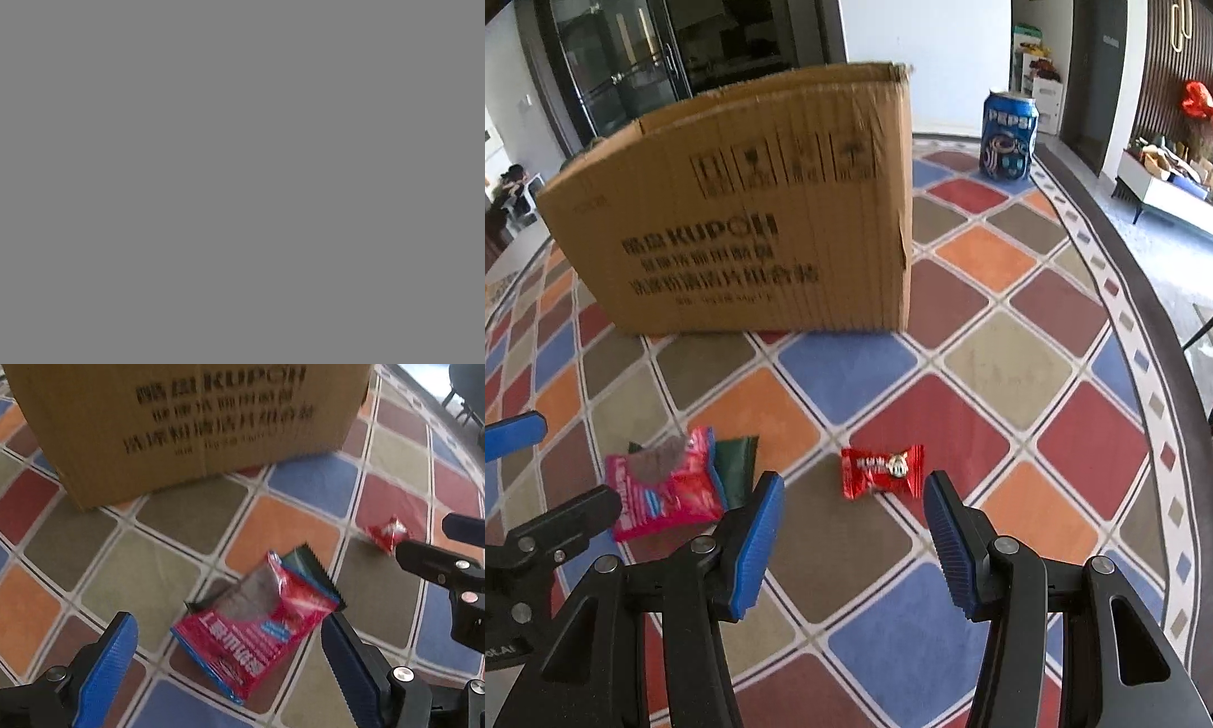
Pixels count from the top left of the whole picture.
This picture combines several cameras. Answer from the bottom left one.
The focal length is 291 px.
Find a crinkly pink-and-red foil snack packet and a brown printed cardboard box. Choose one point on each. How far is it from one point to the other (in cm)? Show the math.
Crinkly pink-and-red foil snack packet: at (256, 634), depth: about 14.4 cm
Brown printed cardboard box: at (195, 374), depth: about 13.7 cm
Gap across the image: about 14.1 cm
Depth gap = 14.4 - 13.7 = 0.7 cm
Straight-line distance = sqrt(gap across the image^2 + depth gap^2) = sqrt(14.1^2 + 0.7^2) = 14.1 cm
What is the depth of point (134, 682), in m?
0.15
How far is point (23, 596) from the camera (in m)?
0.17
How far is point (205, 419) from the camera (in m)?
0.17
